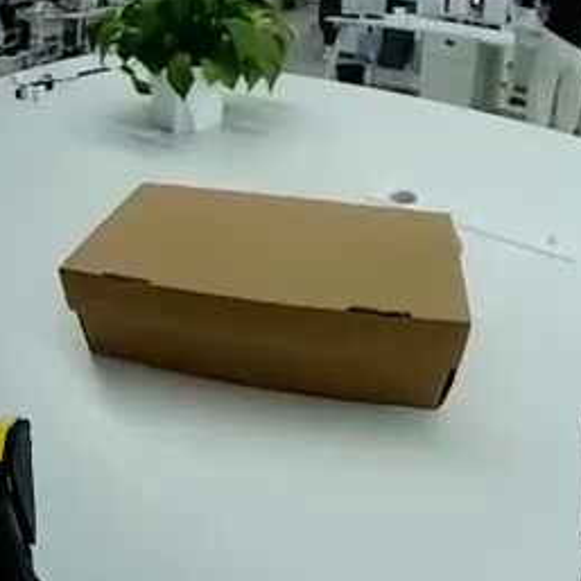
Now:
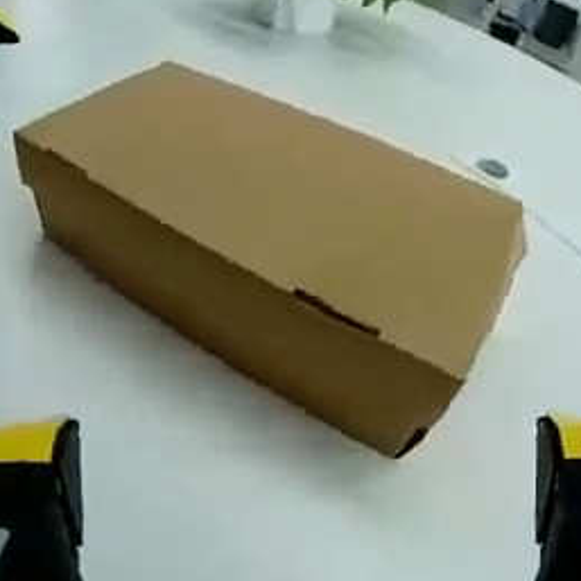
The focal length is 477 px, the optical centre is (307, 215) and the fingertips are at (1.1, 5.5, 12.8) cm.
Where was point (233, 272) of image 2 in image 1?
[286, 313]
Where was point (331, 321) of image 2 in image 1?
[375, 319]
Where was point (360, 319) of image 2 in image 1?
[394, 310]
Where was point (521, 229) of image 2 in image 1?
[455, 232]
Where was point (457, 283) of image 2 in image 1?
[437, 275]
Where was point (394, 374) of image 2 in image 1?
[423, 339]
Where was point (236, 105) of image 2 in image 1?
[213, 202]
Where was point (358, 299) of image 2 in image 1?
[383, 301]
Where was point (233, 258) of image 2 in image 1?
[286, 303]
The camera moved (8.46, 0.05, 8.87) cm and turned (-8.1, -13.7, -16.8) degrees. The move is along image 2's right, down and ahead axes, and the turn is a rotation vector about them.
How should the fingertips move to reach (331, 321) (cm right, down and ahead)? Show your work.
Same point in image 1: (375, 319)
Lens distortion: small
With the camera's turn undone = (375, 319) rotated by (8.1, 13.7, 16.8) degrees = (468, 287)
Shift in x = 468 − 331 = 137 px
Pixels from centre = 468 − 307 = 161 px
Depth = (focal length × move right − pixels from centre × move ahead) ÷ shift = (477 × 8.46 − 161 × 8.87) ÷ 137 = (4035.42 − 1428.07) ÷ 137 = 2607.35 ÷ 137 = 19.0 cm
Right of the camera = (x − centre x) × depth ÷ focal length = (331 − 307) × 19.0 ÷ 477 = 1.0 cm
Down from the camera = (y − centre y) × depth ÷ focal length = (321 − 215) × 19.0 ÷ 477 = 4.2 cm
Offset = (right, down, depth) − fingertips = (1.0, 4.2, 19.0) − (1.1, 5.5, 12.8) = (-0.1, -1.3, 6.2) cm
Is that point where the fingertips would close? no
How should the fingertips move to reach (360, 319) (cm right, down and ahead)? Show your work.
Same point in image 1: (394, 310)
Lens distortion: small
With the camera's turn undone = (394, 310) rotated by (8.1, 13.7, 16.8) degrees = (491, 285)
Shift in x = 491 − 360 = 131 px
Pixels from centre = 491 − 307 = 184 px
Depth = (focal length × move right − pixels from centre × move ahead) ÷ shift = (477 × 8.46 − 184 × 8.87) ÷ 131 = (4035.42 − 1632.08) ÷ 131 = 2403.34 ÷ 131 = 18.3 cm
Right of the camera = (x − centre x) × depth ÷ focal length = (360 − 307) × 18.3 ÷ 477 = 2.0 cm
Down from the camera = (y − centre y) × depth ÷ focal length = (319 − 215) × 18.3 ÷ 477 = 4.0 cm
Offset = (right, down, depth) − fingertips = (2.0, 4.0, 18.3) − (1.1, 5.5, 12.8) = (0.9, -1.5, 5.5) cm
Is that point where the fingertips would close? no
